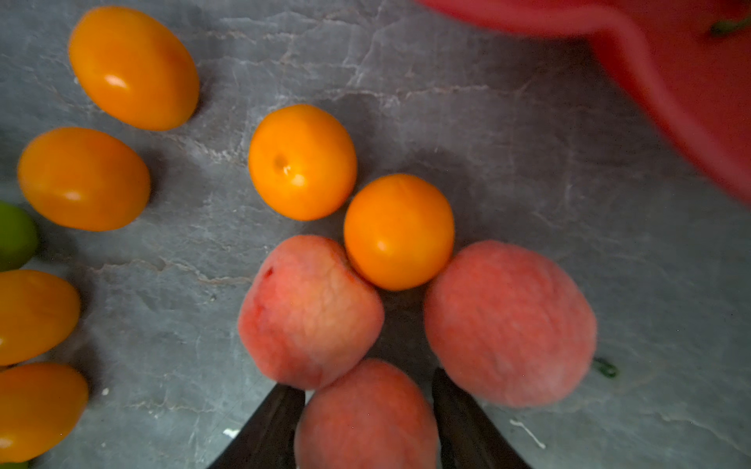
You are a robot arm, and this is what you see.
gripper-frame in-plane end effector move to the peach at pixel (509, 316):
right by 0.033 m; up by 0.044 m
